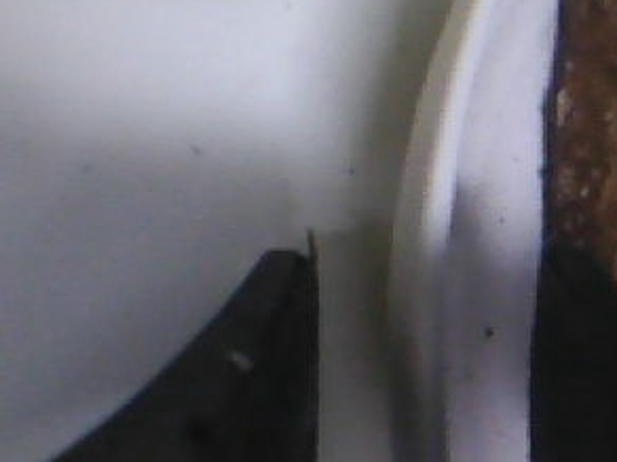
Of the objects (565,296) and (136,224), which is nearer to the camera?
(565,296)

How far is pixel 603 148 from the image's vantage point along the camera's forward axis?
0.148 meters

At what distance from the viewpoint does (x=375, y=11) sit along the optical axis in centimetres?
14.7

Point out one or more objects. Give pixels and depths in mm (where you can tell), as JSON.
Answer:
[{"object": "white tray", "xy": [22, 167], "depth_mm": 120}, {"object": "round white plate", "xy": [455, 252]}]

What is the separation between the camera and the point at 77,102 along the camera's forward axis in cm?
12.3

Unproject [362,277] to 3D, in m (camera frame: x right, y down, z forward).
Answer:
(0.007, 0.006, 0.146)

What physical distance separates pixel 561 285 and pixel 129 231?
0.051 meters

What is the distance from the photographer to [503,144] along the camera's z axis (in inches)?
6.10

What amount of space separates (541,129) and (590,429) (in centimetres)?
7.3

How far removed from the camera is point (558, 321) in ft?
0.352

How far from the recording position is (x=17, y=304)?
0.394 ft

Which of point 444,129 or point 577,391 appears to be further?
point 444,129

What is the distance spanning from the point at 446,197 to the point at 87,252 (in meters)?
0.042

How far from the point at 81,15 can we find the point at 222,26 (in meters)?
0.018

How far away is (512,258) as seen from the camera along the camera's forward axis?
156 mm

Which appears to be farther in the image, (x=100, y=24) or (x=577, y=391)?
(x=100, y=24)

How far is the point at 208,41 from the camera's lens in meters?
0.132

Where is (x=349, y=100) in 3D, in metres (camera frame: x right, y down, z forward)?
(0.006, -0.018, 0.145)
